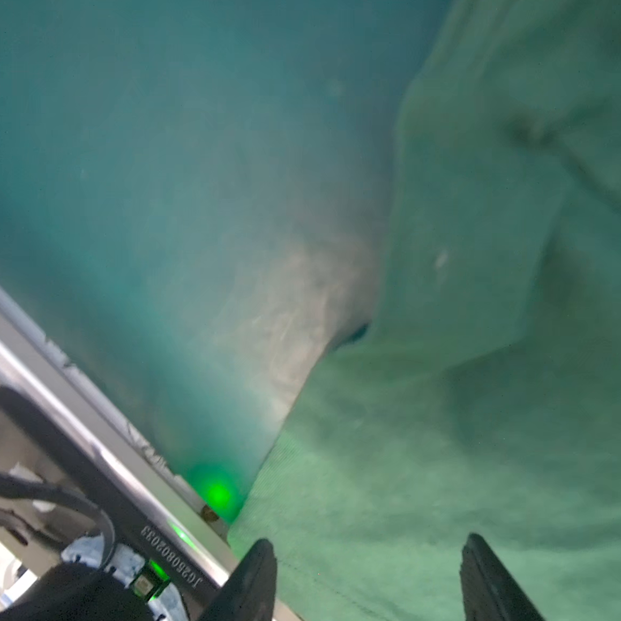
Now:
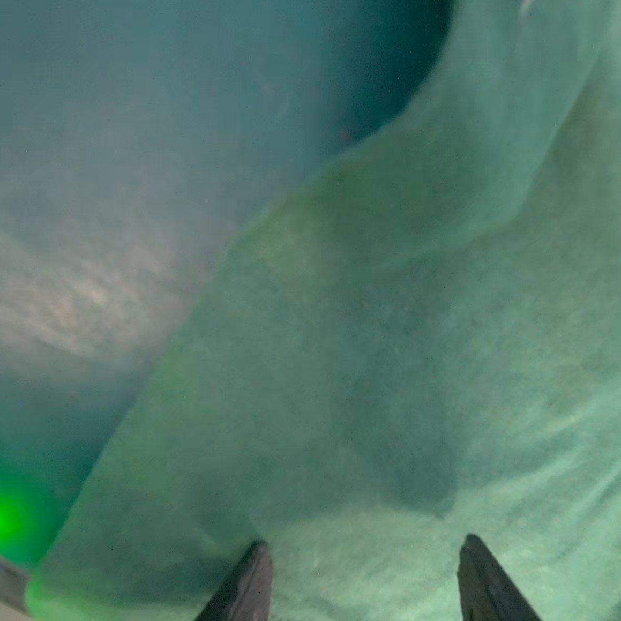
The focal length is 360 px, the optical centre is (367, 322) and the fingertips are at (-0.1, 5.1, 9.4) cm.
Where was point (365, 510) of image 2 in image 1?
[415, 547]
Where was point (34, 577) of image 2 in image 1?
[230, 530]
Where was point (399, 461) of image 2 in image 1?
[442, 515]
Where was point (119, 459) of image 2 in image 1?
[265, 479]
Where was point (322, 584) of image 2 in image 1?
[389, 591]
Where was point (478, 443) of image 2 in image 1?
[516, 513]
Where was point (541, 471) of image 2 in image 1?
[592, 552]
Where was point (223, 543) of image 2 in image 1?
[323, 540]
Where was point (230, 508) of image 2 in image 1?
[323, 524]
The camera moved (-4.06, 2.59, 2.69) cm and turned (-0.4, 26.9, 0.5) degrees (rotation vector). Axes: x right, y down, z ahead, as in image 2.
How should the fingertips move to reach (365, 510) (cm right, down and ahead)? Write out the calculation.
Match in image 1: (415, 547)
Lens distortion: small
Corrected for the turn = (415, 547) rotated by (0.4, -26.9, -0.5) degrees = (243, 555)
Disparity in x = 243 − 365 = -122 px
Pixels from centre = 243 − 367 = -124 px
Depth = (focal length × move right − pixels from centre × move ahead) / disparity = (360 × (-4.06) − (-124) × 2.69) / (-122) = (-1461.6 − (-333.56)) / (-122) = -1128.04 / (-122) = 9.2 cm
Right of the camera ≈ -0.1 cm
Down from the camera ≈ 4.5 cm
Offset = (right, down, depth) − fingertips = (-0.1, 4.5, 9.2) − (-0.1, 5.1, 9.4) = (0.0, -0.6, -0.2) cm
Between the fingers? yes
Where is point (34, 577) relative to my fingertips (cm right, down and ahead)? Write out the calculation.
Match in image 1: (230, 530)
Lens distortion: small
Corrected for the turn = (230, 530) rotated by (0.4, -26.9, -0.5) degrees = (-24, 609)
Disparity in x = -24 − 34 = -58 px
Pixels from centre = -24 − 367 = -391 px
Depth = (focal length × move right − pixels from centre × move ahead) / disparity = (360 × (-4.06) − (-391) × 2.69) / (-58) = (-1461.6 − (-1051.79)) / (-58) = -409.81 / (-58) = 7.1 cm
Right of the camera ≈ -6.6 cm
Down from the camera ≈ 4.7 cm
Offset = (right, down, depth) − fingertips = (-6.6, 4.7, 7.1) − (-0.1, 5.1, 9.4) = (-6.5, -0.4, -2.3) cm
Between the fingers? no
